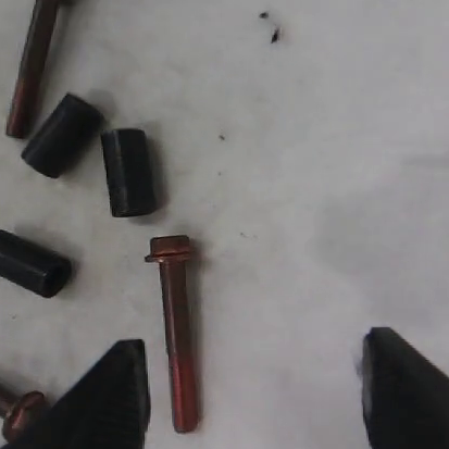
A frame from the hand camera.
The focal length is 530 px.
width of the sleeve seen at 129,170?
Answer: 1.9 cm
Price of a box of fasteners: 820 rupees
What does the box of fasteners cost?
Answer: 820 rupees
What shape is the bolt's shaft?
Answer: It is a long, straight, thin cylinder.
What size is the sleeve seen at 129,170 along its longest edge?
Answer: 3.6 cm
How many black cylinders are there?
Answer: Three
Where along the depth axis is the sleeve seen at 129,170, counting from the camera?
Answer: 21.6 cm
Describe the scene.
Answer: Several copper-coloured bolts and short black cylinders lie scattered on a pale grey surface, mostly towards the left. Dark, blurry gripper fingers show at the lower edge, and a few small dark specks dot the surface.
